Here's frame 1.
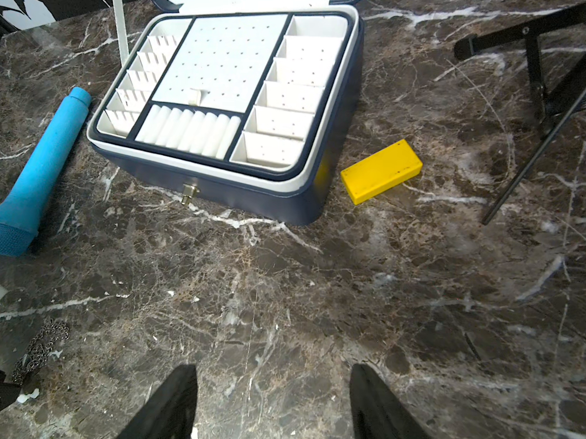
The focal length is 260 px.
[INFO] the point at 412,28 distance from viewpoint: 28.9 centimetres
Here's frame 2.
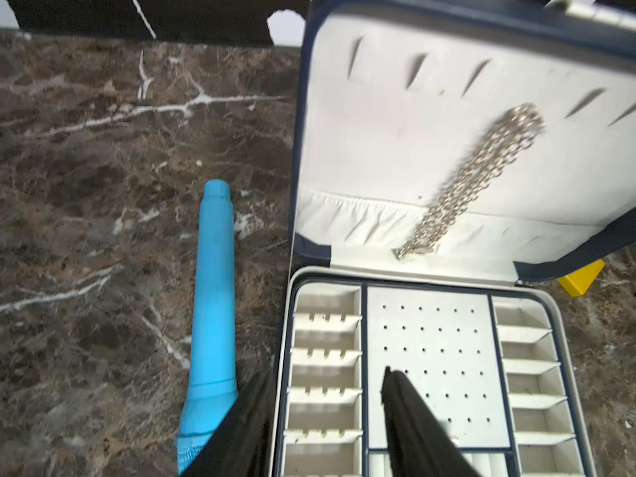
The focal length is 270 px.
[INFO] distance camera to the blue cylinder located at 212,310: 22.6 centimetres
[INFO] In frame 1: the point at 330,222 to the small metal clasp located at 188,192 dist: 13.3 centimetres
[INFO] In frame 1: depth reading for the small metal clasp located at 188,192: 23.6 centimetres
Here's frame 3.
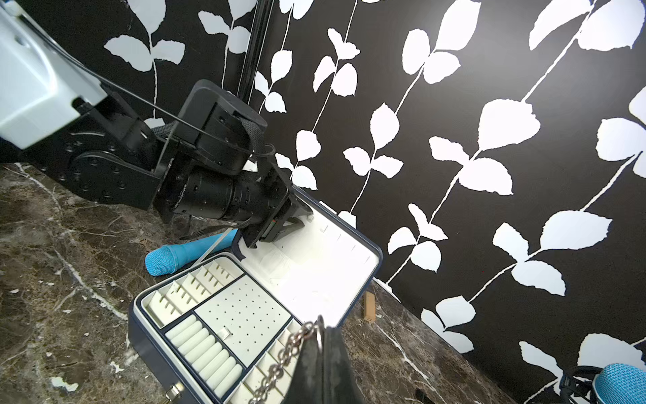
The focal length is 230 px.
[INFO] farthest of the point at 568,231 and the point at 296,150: the point at 296,150
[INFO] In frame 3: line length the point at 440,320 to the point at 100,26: 100.0 centimetres
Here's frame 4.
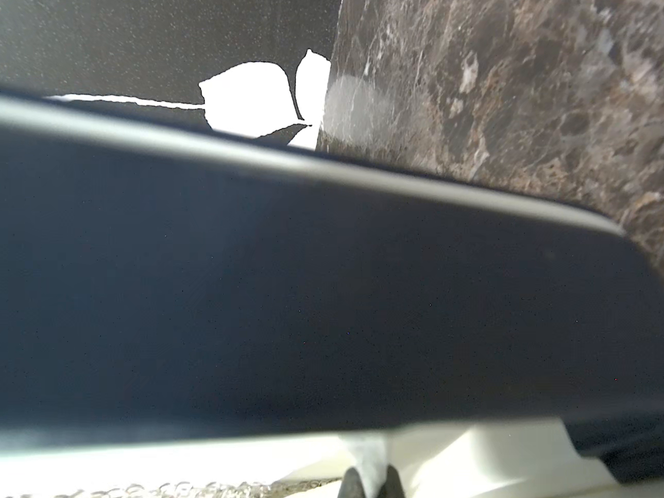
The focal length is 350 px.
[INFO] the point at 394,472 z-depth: 7.8 centimetres
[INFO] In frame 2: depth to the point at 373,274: 21.4 centimetres
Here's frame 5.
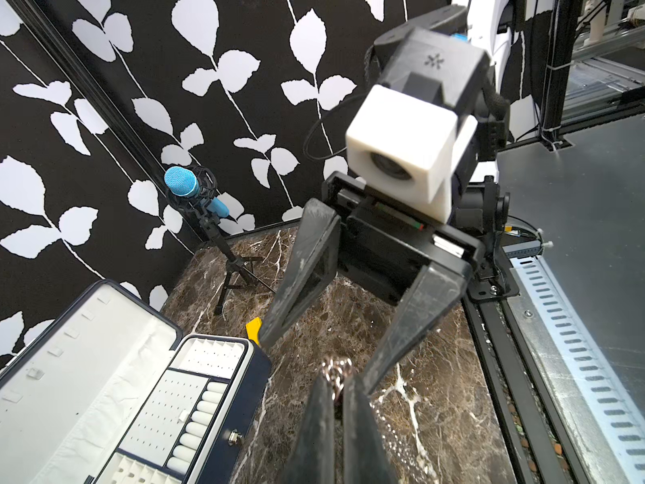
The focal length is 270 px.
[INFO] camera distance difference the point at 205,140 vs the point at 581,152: 20.4 centimetres
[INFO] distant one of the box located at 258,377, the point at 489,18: the box located at 258,377
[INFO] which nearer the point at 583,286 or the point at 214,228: the point at 583,286
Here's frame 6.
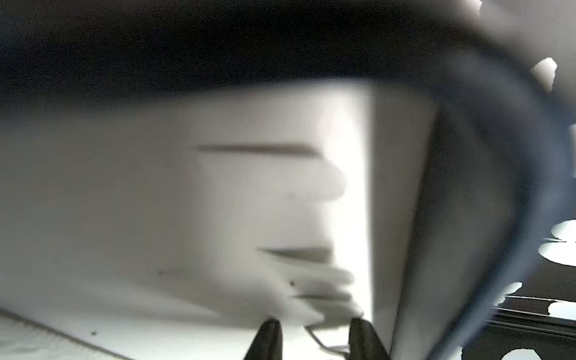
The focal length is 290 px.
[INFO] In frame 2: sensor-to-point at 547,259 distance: 23.3 centimetres
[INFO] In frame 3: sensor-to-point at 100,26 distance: 46.9 centimetres
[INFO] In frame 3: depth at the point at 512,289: 49.9 centimetres
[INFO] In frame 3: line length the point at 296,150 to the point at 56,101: 60.9 centimetres
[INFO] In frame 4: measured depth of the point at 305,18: 30.8 centimetres
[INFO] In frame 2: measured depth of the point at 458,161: 15.0 centimetres
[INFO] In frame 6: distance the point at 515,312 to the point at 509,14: 65.3 centimetres
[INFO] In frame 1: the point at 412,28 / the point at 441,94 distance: 8.6 centimetres
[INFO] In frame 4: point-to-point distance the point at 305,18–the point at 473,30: 18.4 centimetres
